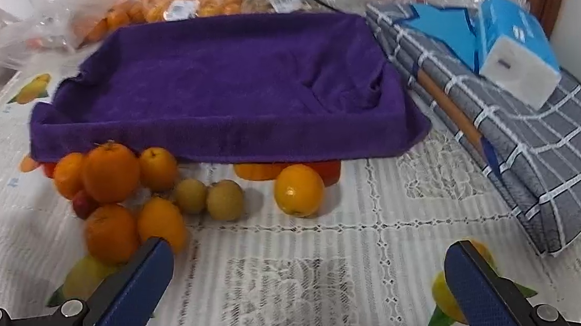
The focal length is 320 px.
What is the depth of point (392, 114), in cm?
23.8
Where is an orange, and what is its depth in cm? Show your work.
Position in the image: (297, 188)
Edges: (299, 164), (299, 216)
Size in pixels = 216 - 164 = 52 px
True size ≈ 3.4 cm
Depth = focal length × true size / size in pixels = 320 × 3.4 / 52 = 20.9 cm
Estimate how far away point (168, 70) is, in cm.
34.0
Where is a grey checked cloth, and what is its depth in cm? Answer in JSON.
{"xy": [560, 162], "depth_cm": 22.3}
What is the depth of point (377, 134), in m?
0.241
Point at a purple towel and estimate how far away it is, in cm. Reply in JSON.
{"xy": [251, 86], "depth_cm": 31.5}
